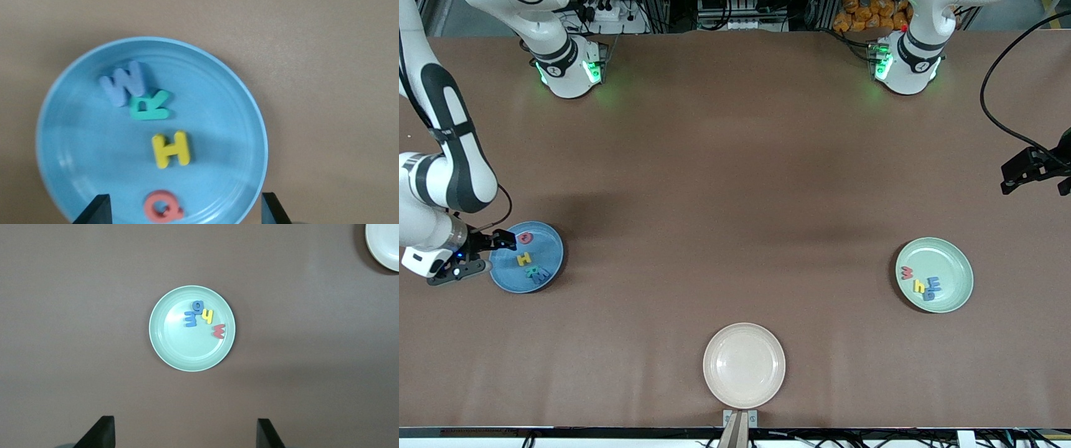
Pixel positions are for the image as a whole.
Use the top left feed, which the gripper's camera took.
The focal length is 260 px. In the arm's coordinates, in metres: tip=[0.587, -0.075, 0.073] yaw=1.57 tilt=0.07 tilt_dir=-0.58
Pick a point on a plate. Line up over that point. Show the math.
Plate: at (83, 148)
Going straight down, the gripper lands at: (194, 153)
Error right in the image ≈ -0.103 m
Error up in the image ≈ 0.006 m
Image right, in the arm's axes = (cos(yaw), sin(yaw)) = (cos(1.57), sin(1.57)) = (0.001, 1.000)
Image up, in the arm's axes = (-sin(yaw), cos(yaw)) = (-1.000, 0.001)
Move = error right · image right + error up · image up = -0.103 · (0.001, 1.000) + 0.006 · (-1.000, 0.001) = (-0.006, -0.103) m
New position = tip + move = (0.587, -0.075) + (-0.006, -0.103) = (0.581, -0.178) m
Length of the move = √((-0.006)² + (-0.103)²) = 0.103 m
Lined up already (within 0.02 m)? 0.103 ≥ 0.02, so no
